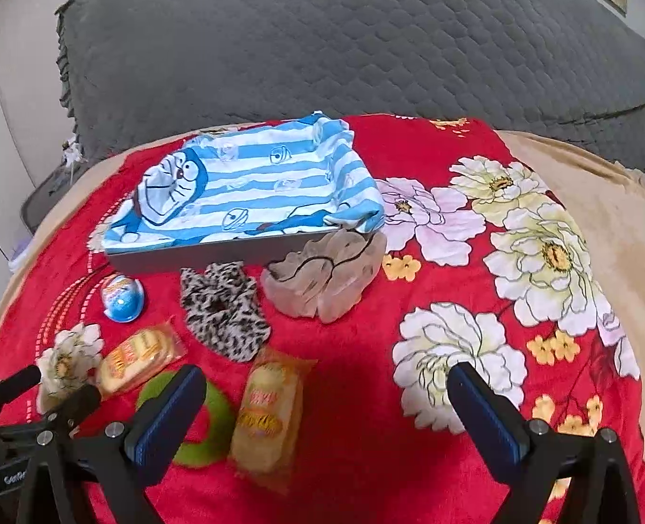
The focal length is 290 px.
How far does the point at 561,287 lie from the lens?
0.20 m

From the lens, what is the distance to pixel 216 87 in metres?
0.58

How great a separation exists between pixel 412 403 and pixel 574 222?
29.1 cm

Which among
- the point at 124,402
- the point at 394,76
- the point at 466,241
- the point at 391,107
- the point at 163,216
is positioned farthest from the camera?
the point at 391,107

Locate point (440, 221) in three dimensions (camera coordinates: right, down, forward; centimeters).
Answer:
(13.0, -4.6, 30.1)

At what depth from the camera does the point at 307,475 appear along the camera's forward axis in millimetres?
152

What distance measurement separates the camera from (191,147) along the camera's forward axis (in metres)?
0.43

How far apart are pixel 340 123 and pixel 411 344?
312 mm

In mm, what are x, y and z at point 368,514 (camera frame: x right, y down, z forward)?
(28, 156, 128)

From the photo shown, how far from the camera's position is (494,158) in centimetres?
37.9

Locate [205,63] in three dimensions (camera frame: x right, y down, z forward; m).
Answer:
(-0.279, -0.478, 0.535)

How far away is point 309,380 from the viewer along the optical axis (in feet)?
0.66

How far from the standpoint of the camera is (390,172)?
1.261 feet

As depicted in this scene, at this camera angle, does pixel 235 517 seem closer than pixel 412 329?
Yes

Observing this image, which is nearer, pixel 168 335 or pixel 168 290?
pixel 168 335

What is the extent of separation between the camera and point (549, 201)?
0.28 m

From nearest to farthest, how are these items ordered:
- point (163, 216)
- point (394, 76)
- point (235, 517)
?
point (235, 517) → point (163, 216) → point (394, 76)

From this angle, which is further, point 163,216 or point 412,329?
point 163,216

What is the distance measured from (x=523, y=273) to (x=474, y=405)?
0.689 feet

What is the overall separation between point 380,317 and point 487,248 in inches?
5.45

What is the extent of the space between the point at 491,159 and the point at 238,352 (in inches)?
17.04

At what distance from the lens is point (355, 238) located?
22.8 cm

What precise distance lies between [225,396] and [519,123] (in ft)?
2.79
